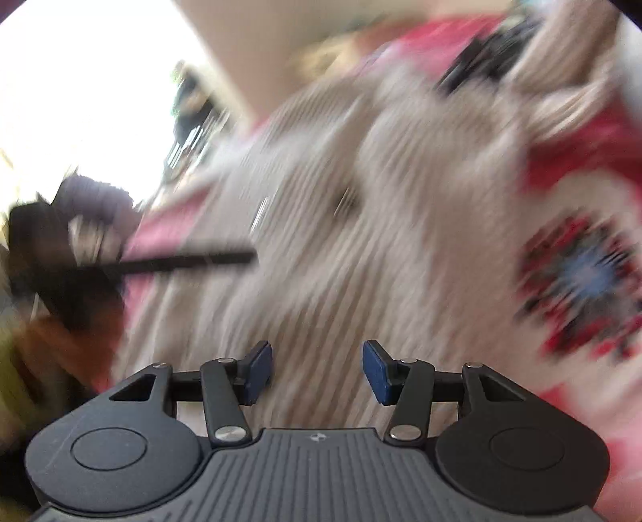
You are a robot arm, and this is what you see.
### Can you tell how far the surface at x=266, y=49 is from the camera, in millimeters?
1268 mm.

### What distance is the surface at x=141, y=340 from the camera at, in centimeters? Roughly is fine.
34 cm.

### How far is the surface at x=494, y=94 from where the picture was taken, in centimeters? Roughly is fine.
24 cm.

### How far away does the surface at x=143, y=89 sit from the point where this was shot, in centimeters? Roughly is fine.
197 cm.

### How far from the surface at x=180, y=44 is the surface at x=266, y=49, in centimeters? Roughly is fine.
51 cm.

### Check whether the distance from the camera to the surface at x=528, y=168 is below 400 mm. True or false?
True.

